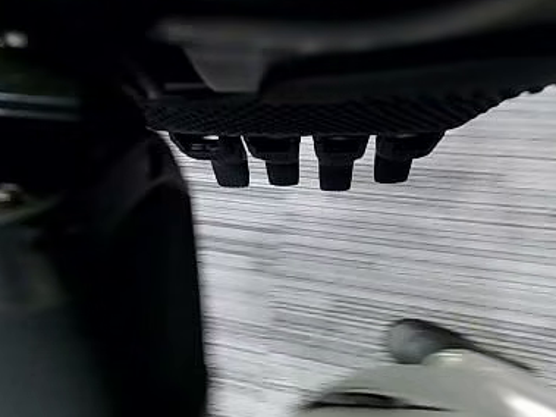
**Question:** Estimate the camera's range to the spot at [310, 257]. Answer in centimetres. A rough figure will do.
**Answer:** 64

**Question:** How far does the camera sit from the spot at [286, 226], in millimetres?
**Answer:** 663

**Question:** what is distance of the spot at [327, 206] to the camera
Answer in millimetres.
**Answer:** 645

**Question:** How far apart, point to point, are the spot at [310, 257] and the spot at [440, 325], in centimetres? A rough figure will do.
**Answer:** 20

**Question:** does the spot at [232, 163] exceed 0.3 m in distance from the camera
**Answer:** Nope

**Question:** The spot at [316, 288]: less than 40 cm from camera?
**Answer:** Nope

